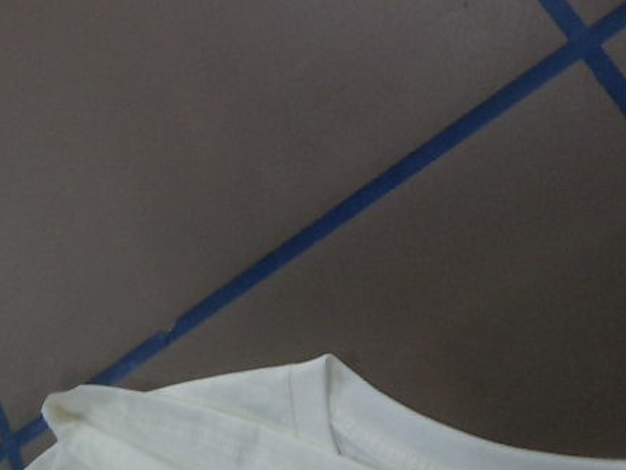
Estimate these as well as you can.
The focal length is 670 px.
What's the camera's distance to the surface at (310, 92)? Answer in a sentence.
Answer:
Seen from the camera, the surface at (310, 92) lies at a depth of 36.1 centimeters.
What's the camera depth reading for the surface at (171, 346)? Answer in a sentence.
Answer:
Measured from the camera, the surface at (171, 346) is 38.6 centimeters away.
How far apart, point to point, are the surface at (542, 422) and the surface at (591, 24)? Answer in a sentence.
Answer:
The Euclidean distance from the surface at (542, 422) to the surface at (591, 24) measures 18.6 centimeters.
I need to know which is nearer the camera, the surface at (591, 24) or the surface at (142, 459). Answer in a sentence.
Answer:
In this photo, of the surface at (591, 24) and the surface at (142, 459), the one closer to the camera is the surface at (591, 24).
What's the length of the vector from the surface at (310, 92) to the surface at (142, 459)? Answer in a sentence.
Answer:
The estimated distance from the surface at (142, 459) to the surface at (310, 92) is 22.0 centimeters.
What's the depth to the surface at (542, 422)? Answer in a sentence.
Answer:
The distance between the lens and the surface at (542, 422) is 30.4 centimeters.
Tell me the distance from the camera to the surface at (517, 348). Answer in a sentence.
Answer:
The distance between the lens and the surface at (517, 348) is 31.0 centimeters.
From where this photo was taken, how far away is the surface at (426, 374)? Answer in a sentence.
Answer:
The surface at (426, 374) lies at roughly 32.7 centimeters from the camera.
